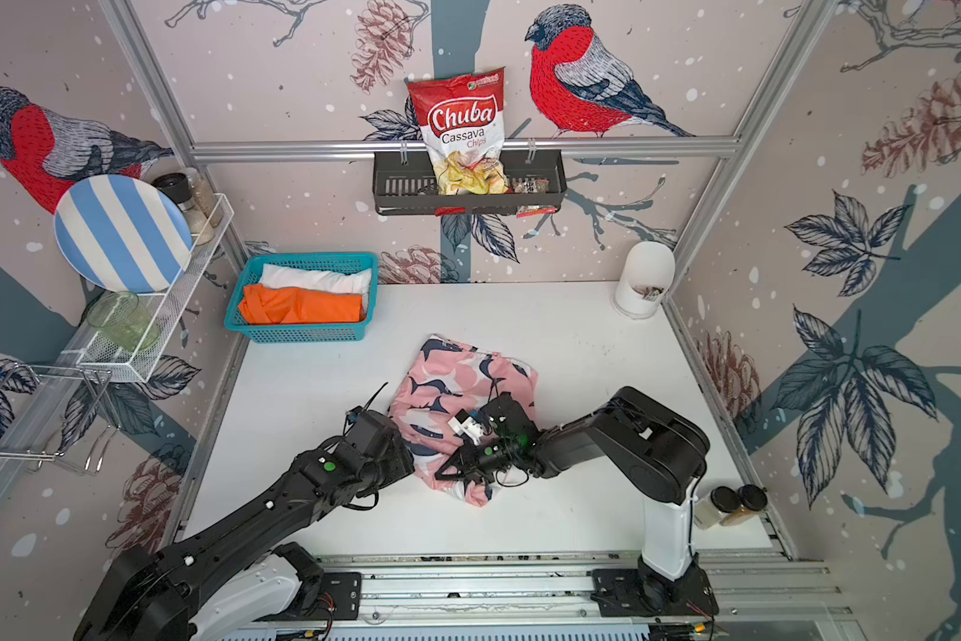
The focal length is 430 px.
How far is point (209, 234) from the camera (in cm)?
87.7
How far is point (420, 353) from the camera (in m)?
1.06
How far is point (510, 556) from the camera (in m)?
0.81
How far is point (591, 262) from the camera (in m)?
1.24
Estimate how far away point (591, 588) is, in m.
0.77
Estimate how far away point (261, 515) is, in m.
0.51
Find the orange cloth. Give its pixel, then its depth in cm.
(258, 303), 108.1 cm
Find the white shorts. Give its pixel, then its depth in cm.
(358, 284), 113.9 cm
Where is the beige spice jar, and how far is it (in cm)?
(203, 195), 86.5 cm
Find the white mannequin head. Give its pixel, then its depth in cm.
(650, 265), 112.1 cm
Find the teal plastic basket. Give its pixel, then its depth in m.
(315, 297), 1.118 m
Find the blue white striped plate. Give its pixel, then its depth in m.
(125, 234), 0.743 m
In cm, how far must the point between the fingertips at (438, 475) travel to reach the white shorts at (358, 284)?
53.1
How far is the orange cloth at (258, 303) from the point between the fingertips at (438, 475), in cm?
60.9
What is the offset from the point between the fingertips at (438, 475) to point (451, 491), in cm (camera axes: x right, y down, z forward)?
2.7, 1.7, -3.8
